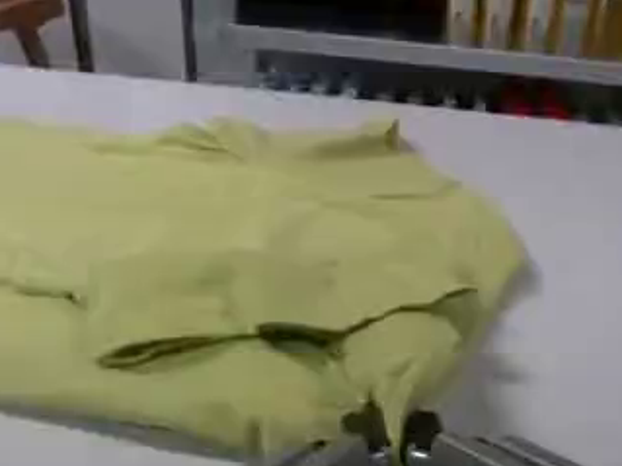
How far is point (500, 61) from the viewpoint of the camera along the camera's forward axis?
48.89 inches

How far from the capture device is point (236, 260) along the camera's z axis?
0.31 meters

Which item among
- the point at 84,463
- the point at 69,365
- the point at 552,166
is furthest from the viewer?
the point at 552,166

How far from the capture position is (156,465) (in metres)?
0.21

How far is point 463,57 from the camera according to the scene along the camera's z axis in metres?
1.26

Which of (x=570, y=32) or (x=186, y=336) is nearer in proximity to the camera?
(x=186, y=336)

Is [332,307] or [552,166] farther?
[552,166]

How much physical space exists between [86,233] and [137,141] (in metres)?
0.15

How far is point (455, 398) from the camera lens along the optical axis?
243mm

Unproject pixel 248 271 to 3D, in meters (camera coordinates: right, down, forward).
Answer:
(-0.028, 0.018, 0.299)

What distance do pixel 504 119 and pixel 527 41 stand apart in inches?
29.42

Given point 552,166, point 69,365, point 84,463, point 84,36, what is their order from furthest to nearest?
point 84,36, point 552,166, point 69,365, point 84,463

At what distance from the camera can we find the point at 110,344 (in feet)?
0.86

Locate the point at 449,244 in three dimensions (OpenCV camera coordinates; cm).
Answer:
(7.6, 0.7, 34.9)

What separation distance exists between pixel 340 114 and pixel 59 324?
0.36m

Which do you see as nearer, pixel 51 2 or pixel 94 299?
pixel 94 299

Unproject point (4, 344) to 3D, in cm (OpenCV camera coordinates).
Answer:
(-12.3, 4.5, 27.1)

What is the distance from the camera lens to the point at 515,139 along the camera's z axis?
535 mm

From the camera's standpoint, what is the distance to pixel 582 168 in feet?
1.57

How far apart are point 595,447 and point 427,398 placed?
0.205 ft

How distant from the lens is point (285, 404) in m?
0.23

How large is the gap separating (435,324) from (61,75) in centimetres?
54.4

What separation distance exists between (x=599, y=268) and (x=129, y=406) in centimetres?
24.9
